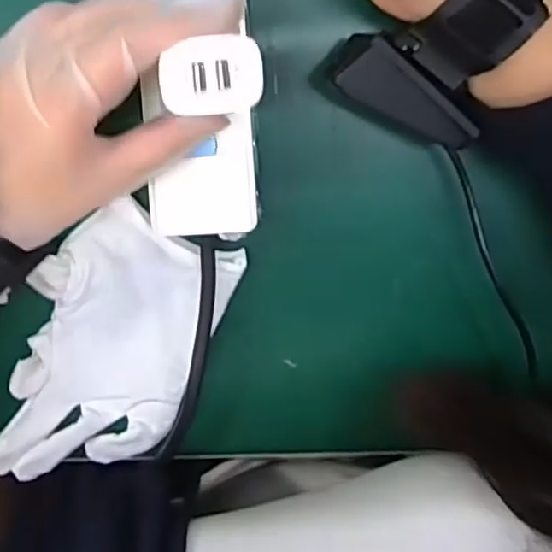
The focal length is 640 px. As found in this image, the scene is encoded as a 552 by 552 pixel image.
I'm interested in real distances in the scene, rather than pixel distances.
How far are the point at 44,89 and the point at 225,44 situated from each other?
0.07 m

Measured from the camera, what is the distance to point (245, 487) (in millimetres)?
411

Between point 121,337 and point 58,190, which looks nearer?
point 58,190

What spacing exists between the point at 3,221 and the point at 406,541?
21.0 cm

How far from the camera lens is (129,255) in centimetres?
34.3

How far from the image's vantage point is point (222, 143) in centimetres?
30.9

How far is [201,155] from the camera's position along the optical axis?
1.015 feet

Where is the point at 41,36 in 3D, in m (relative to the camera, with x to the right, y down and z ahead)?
(-0.096, -0.098, 0.240)

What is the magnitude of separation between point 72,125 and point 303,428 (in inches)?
8.66

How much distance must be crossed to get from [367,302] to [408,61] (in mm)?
133

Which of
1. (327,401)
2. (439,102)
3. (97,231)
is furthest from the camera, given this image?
(327,401)

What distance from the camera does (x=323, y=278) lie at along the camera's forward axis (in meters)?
0.37

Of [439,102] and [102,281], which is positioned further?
[102,281]

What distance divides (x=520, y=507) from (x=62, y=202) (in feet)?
0.72

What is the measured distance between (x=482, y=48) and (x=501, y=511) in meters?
0.19

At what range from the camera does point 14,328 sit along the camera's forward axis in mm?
349

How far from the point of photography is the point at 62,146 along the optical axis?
23.3 centimetres

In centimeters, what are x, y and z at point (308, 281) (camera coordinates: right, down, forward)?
(1.6, 0.1, 36.8)

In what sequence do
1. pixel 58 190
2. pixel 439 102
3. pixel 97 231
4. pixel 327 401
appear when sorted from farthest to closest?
pixel 327 401 → pixel 97 231 → pixel 439 102 → pixel 58 190

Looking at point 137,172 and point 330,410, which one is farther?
point 330,410

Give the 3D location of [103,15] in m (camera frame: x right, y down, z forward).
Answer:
(-0.069, -0.105, 0.239)

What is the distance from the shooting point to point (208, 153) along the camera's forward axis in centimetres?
30.9

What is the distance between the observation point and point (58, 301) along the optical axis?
348 millimetres
